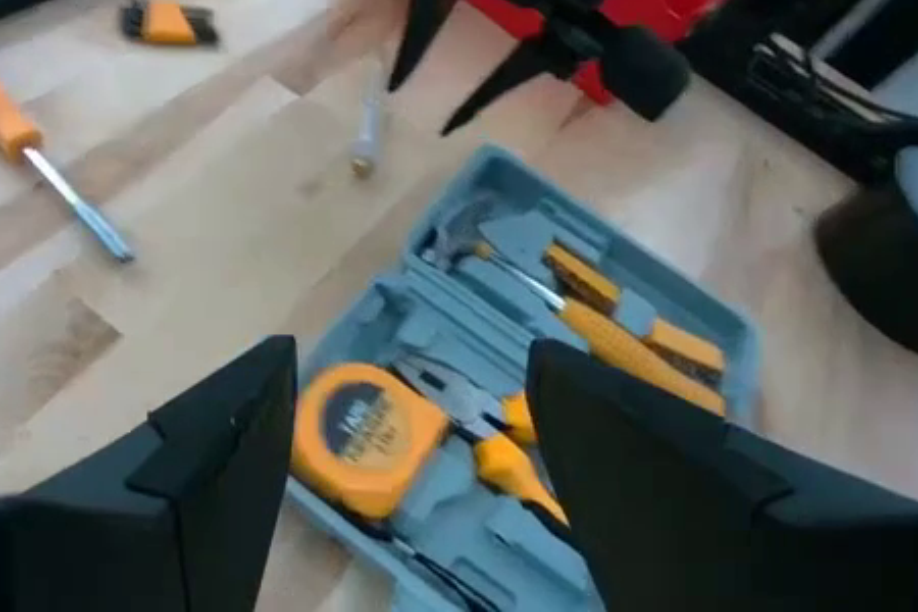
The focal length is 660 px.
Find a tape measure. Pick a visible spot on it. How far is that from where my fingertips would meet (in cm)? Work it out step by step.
Where the fingertips would meet: pixel (426, 366), depth ≈ 11.0 cm
Tape measure: pixel (370, 427), depth ≈ 28.2 cm
Forward = object depth - fingertip depth = 28.2 - 11.0 = 17.2 cm
Right of the fingertips ≈ -0.8 cm
Down from the fingertips ≈ 5.6 cm
Total distance = sqrt(forward^2 + right^2 + down^2) = sqrt(17.2^2 + (-0.8)^2 + 5.6^2) = 18.1 cm
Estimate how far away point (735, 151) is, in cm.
54.6
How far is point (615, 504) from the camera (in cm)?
7.9
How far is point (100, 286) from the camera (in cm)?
31.0
